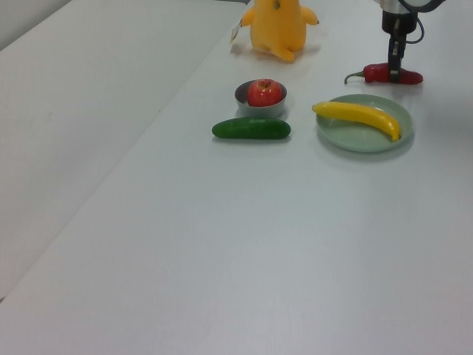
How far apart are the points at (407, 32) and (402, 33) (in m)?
0.01
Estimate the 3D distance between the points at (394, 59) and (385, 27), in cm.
7.2
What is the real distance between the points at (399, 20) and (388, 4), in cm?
4.7
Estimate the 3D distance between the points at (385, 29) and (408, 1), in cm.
18.1
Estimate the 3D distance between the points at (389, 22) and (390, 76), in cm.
14.4
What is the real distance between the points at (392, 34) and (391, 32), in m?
0.007
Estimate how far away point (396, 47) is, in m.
1.24
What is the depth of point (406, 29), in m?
1.23
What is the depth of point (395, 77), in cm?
130.9
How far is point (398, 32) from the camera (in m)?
1.23
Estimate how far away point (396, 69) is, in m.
1.27
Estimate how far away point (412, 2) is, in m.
1.06
